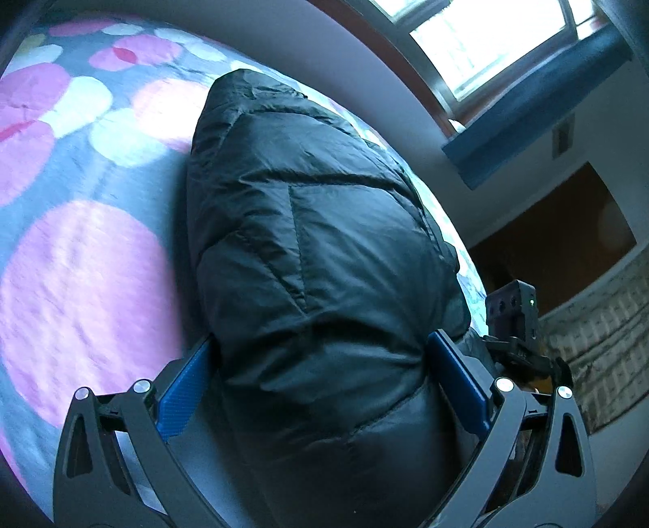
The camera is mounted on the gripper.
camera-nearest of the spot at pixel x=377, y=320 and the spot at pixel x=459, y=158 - The spot at pixel x=377, y=320
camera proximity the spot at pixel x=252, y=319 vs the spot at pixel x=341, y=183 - The spot at pixel x=252, y=319
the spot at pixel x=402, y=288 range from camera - 11.4 cm
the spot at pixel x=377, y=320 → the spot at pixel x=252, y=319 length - 5.0 cm
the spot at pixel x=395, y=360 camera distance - 9.5 cm
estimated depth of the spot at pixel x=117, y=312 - 10.3 cm
